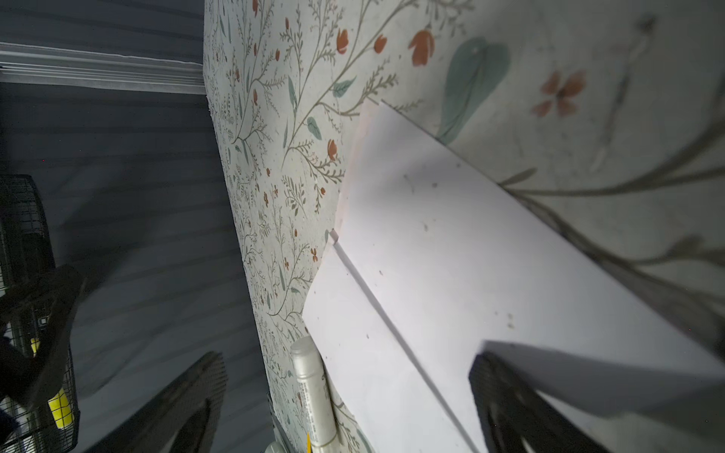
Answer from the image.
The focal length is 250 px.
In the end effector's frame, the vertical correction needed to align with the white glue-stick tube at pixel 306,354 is 124 mm down.
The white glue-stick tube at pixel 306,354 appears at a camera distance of 237 mm.
